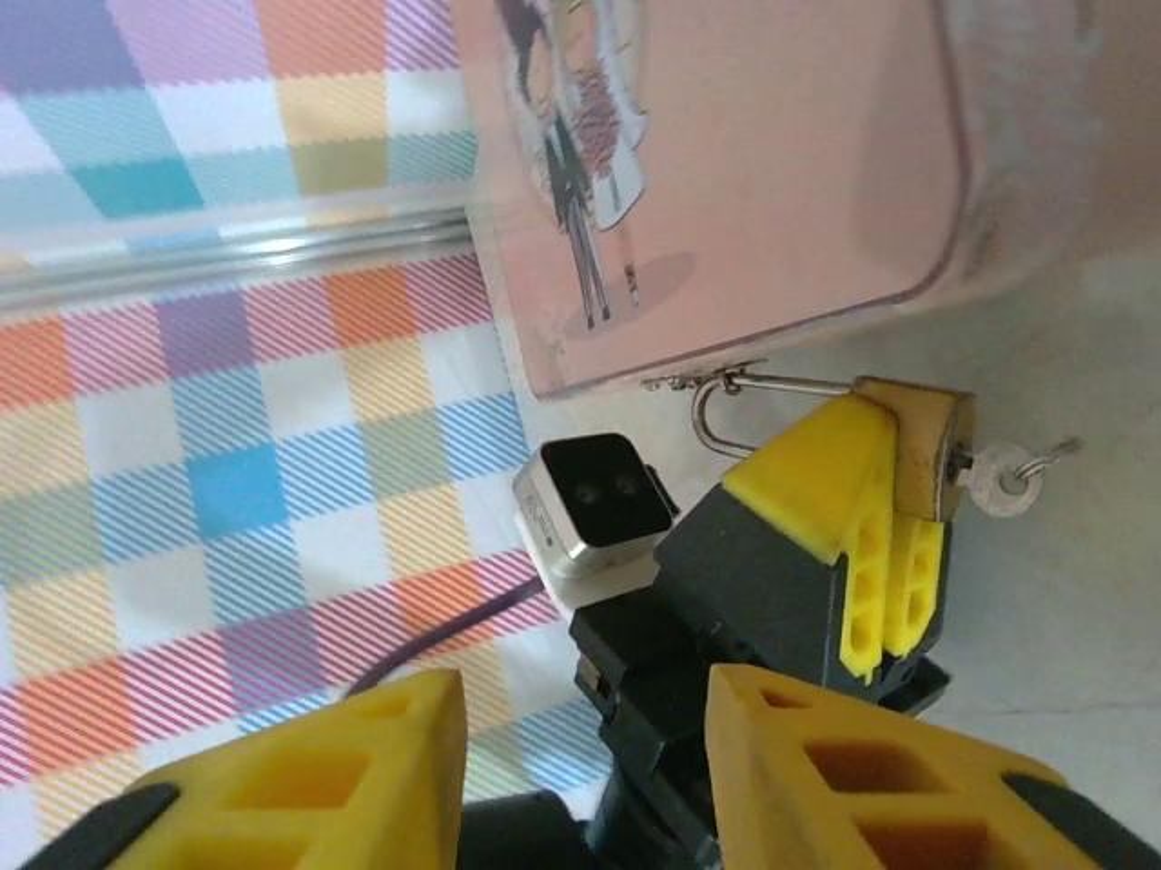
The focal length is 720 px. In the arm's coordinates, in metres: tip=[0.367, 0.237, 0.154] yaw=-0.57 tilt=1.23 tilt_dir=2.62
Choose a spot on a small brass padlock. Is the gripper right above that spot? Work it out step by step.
Small brass padlock: pixel (927, 448)
Where the gripper would land: (935, 598)
Offset right in the image ≈ -0.042 m
Offset up in the image ≈ -0.005 m (as if seen from straight overhead; perspective puts the point's pixel above the landing spot)
Image right, in the arm's axes = (cos(yaw), sin(yaw)) = (cos(-0.57), sin(-0.57)) = (0.842, -0.540)
Image up, in the arm's axes = (-sin(yaw), cos(yaw)) = (0.540, 0.842)
Move = offset right · image right + offset up · image up = -0.042 · (0.842, -0.540) + (-0.005) · (0.540, 0.842) = (-0.038, 0.018) m
Target = tip + move = (0.367, 0.237) + (-0.038, 0.018) = (0.329, 0.255) m
Length of the move = √((-0.038)² + 0.018²) = 0.042 m
Lined up (within 0.02 m)? 0.042 ≥ 0.02, so no
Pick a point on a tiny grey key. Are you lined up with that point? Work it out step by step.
Tiny grey key: pixel (1007, 477)
Where the gripper would land: (935, 598)
Offset right in the image ≈ -0.039 m (as if seen from straight overhead; perspective puts the point's pixel right of the landing spot)
Offset up in the image ≈ -0.015 m (as if seen from straight overhead; perspective puts the point's pixel above the landing spot)
Image right, in the arm's axes = (cos(yaw), sin(yaw)) = (cos(-0.57), sin(-0.57)) = (0.842, -0.540)
Image up, in the arm's axes = (-sin(yaw), cos(yaw)) = (0.540, 0.842)
Move = offset right · image right + offset up · image up = -0.039 · (0.842, -0.540) + (-0.015) · (0.540, 0.842) = (-0.041, 0.008) m
Target = tip + move = (0.367, 0.237) + (-0.041, 0.008) = (0.326, 0.245) m
Length of the move = √((-0.041)² + 0.008²) = 0.042 m
Lined up (within 0.02 m)? 0.042 ≥ 0.02, so no
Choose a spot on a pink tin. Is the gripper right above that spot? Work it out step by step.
Pink tin: pixel (726, 164)
Where the gripper would land: (935, 598)
Offset right in the image ≈ -0.068 m
Offset up in the image ≈ 0.054 m
Image right, in the arm's axes = (cos(yaw), sin(yaw)) = (cos(-0.57), sin(-0.57)) = (0.842, -0.540)
Image up, in the arm's axes = (-sin(yaw), cos(yaw)) = (0.540, 0.842)
Move = offset right · image right + offset up · image up = -0.068 · (0.842, -0.540) + 0.054 · (0.540, 0.842) = (-0.028, 0.082) m
Target = tip + move = (0.367, 0.237) + (-0.028, 0.082) = (0.339, 0.319) m
Length of the move = √((-0.028)² + 0.082²) = 0.087 m
Lined up (within 0.02 m)? 0.087 ≥ 0.02, so no
